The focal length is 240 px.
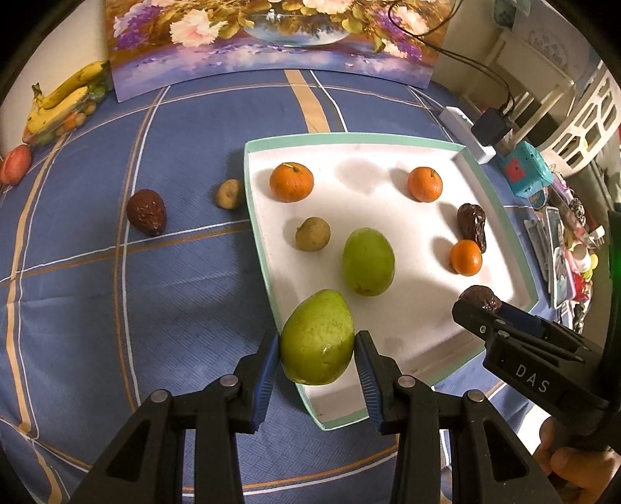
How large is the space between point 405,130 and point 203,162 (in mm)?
260

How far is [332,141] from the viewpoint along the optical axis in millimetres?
208

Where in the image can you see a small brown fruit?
(312, 233)

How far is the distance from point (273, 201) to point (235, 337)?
11.4 centimetres

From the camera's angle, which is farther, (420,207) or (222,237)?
(420,207)

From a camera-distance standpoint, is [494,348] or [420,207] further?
[420,207]

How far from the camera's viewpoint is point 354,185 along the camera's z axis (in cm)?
21.7

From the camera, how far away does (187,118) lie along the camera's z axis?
0.697 ft

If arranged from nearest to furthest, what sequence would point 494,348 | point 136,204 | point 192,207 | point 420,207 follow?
point 494,348
point 136,204
point 192,207
point 420,207

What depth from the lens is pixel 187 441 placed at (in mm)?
128

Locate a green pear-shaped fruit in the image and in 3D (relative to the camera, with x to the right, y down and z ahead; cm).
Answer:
[317, 337], at (0.2, 3.1, 10.9)

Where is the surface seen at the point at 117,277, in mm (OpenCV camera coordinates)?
(-168, 4, 152)

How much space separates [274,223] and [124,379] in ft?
0.592

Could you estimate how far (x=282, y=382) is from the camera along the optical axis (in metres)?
0.155

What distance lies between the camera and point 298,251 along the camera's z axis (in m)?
0.185

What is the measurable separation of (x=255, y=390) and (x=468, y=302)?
0.498ft

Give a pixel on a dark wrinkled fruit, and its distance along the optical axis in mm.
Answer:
[146, 212], 151 mm

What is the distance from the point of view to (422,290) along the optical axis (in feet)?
0.639

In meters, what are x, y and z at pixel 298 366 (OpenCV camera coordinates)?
(-0.007, 0.045, 0.107)

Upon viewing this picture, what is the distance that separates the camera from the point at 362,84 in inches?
11.81
